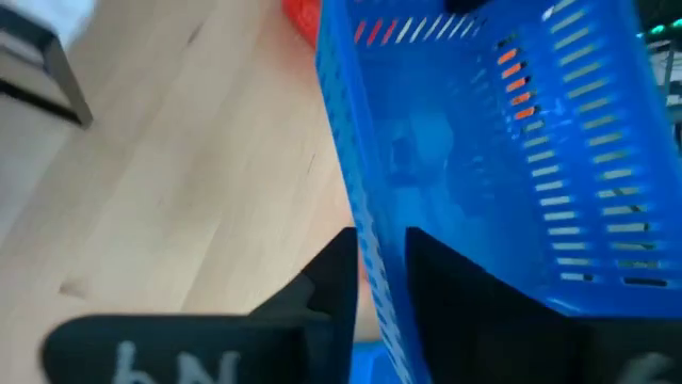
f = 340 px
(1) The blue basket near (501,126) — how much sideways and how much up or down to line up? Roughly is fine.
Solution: Slide 8 centimetres right and 2 centimetres up.
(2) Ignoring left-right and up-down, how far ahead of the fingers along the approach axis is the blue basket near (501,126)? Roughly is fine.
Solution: It's 10 centimetres.
